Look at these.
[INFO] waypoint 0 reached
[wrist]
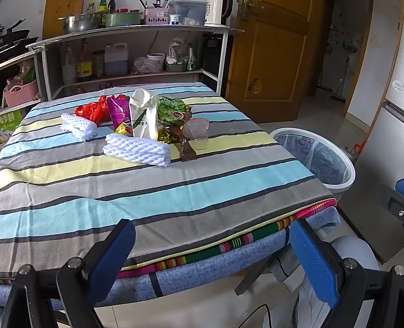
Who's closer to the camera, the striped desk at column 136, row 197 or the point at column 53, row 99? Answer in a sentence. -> Out of the striped desk at column 136, row 197 and the point at column 53, row 99, closest to the camera is the striped desk at column 136, row 197.
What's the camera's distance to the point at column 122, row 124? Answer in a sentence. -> The range from the camera to the point at column 122, row 124 is 32.7 centimeters.
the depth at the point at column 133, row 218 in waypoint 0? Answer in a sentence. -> The point at column 133, row 218 in waypoint 0 lies at roughly 20.7 centimeters from the camera.
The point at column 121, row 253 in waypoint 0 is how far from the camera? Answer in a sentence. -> Seen from the camera, the point at column 121, row 253 in waypoint 0 lies at a depth of 9.2 centimeters.
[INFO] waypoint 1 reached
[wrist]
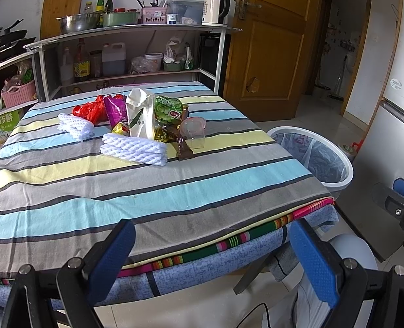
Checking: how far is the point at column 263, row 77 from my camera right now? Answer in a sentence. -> The estimated depth of the point at column 263, row 77 from the camera is 135.5 centimeters.
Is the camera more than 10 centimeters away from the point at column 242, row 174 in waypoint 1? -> yes
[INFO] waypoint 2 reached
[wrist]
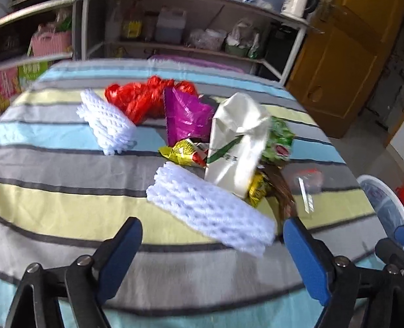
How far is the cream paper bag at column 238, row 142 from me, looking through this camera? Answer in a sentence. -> In this image, the depth of the cream paper bag at column 238, row 142 is roughly 17.0 centimeters.
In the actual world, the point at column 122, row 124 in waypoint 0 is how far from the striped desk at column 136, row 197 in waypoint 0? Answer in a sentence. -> Taking depth into account, the point at column 122, row 124 in waypoint 0 and the striped desk at column 136, row 197 in waypoint 0 are 15.5 centimeters apart.
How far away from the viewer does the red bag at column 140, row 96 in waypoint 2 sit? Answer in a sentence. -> The camera is separated from the red bag at column 140, row 96 in waypoint 2 by 23.0 centimeters.
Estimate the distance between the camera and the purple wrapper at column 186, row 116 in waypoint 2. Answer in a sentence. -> The distance between the lens and the purple wrapper at column 186, row 116 in waypoint 2 is 19.4 centimeters.
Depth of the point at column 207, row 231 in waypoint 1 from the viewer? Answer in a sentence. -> The picture puts the point at column 207, row 231 in waypoint 1 at a depth of 20.1 centimeters.
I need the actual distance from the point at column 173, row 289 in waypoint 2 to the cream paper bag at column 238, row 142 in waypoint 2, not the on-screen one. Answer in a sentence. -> The Euclidean distance from the point at column 173, row 289 in waypoint 2 to the cream paper bag at column 238, row 142 in waypoint 2 measures 12.8 centimeters.
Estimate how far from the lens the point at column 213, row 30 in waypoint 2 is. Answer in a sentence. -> The camera sees the point at column 213, row 30 in waypoint 2 at a depth of 101.5 centimeters.
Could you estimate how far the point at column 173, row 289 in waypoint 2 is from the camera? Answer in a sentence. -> The camera depth at the point at column 173, row 289 in waypoint 2 is 12.2 centimeters.
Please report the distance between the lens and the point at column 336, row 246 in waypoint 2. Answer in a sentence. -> The estimated depth of the point at column 336, row 246 in waypoint 2 from the camera is 16.6 centimeters.
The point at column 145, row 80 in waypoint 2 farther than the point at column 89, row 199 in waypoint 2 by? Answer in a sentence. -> How much farther the point at column 145, row 80 in waypoint 2 is than the point at column 89, row 199 in waypoint 2 from the camera: 18.0 centimeters.
